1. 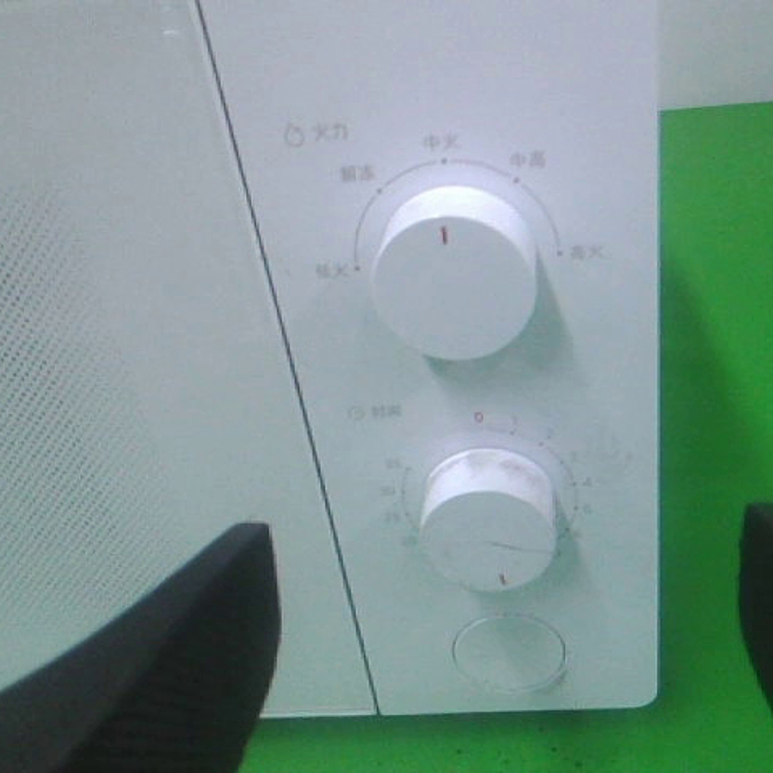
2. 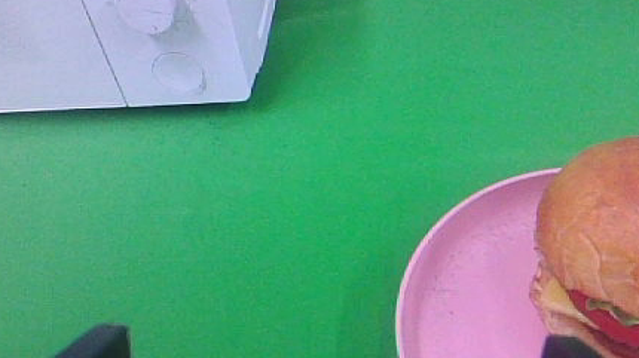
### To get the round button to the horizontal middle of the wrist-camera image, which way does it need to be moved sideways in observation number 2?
Right

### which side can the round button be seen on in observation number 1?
Right

